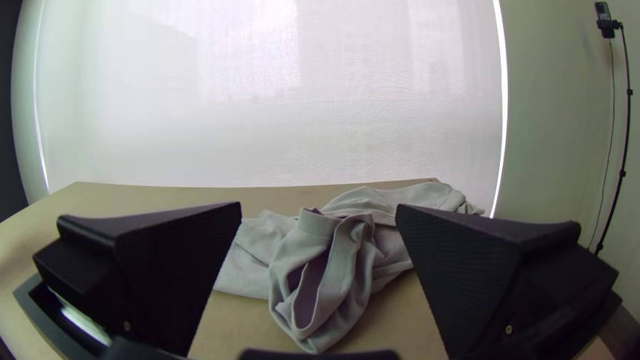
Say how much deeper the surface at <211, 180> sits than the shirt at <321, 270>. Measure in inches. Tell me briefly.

Around 15.1 inches deeper.

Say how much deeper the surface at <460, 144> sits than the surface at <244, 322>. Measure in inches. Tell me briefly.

Around 14.6 inches deeper.

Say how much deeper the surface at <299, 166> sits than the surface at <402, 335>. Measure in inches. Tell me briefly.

Around 15.8 inches deeper.

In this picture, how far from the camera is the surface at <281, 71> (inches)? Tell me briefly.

Maybe 20.6 inches.

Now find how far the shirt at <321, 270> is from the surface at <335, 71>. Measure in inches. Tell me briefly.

17.7 inches or so.

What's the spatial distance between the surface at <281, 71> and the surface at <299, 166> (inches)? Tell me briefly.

About 8.9 inches, straight-line.

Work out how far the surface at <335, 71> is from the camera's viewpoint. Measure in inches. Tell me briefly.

20.6 inches or so.

